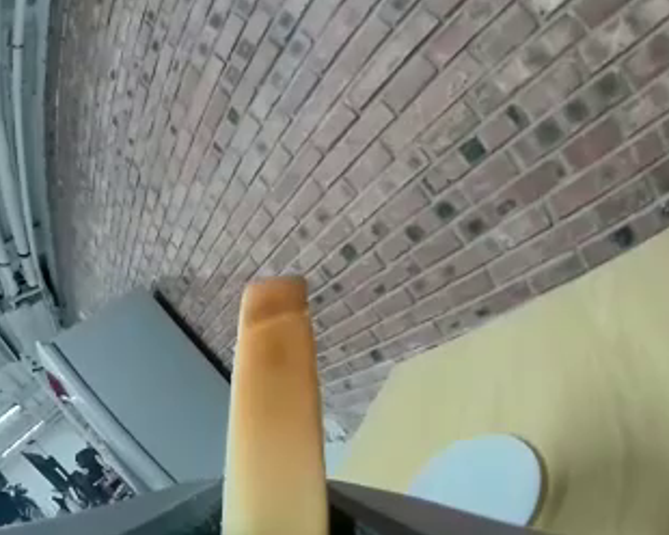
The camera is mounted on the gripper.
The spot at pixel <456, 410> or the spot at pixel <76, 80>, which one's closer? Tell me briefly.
It looks like the spot at pixel <456, 410> is nearer.
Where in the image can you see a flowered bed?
I don't see any flowered bed in this image.
